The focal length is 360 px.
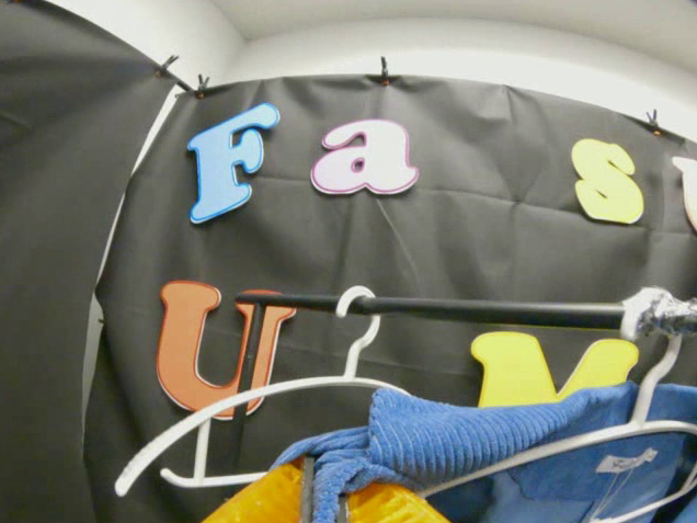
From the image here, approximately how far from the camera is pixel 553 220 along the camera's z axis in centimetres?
58.8

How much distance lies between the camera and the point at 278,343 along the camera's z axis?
1.967 ft

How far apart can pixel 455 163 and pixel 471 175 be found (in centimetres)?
4.5

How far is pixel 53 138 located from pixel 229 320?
62.2cm

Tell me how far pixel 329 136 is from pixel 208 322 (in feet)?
1.68

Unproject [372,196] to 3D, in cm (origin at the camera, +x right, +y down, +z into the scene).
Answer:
(4.6, -14.3, 66.9)

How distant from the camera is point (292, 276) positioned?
645 mm

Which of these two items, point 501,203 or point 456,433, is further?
point 501,203

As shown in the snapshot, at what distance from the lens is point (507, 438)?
0.12 m

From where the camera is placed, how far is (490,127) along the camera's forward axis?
679 millimetres

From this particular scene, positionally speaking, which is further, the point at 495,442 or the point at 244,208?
the point at 244,208

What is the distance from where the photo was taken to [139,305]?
652 mm

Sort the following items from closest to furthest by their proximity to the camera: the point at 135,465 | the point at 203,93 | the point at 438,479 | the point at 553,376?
1. the point at 438,479
2. the point at 135,465
3. the point at 553,376
4. the point at 203,93

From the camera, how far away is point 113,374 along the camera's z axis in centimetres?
61.3

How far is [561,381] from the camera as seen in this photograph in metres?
0.47

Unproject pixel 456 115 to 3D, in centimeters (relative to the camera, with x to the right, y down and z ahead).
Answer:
(24.5, -37.8, 70.6)

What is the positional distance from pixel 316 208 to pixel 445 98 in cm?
44.1
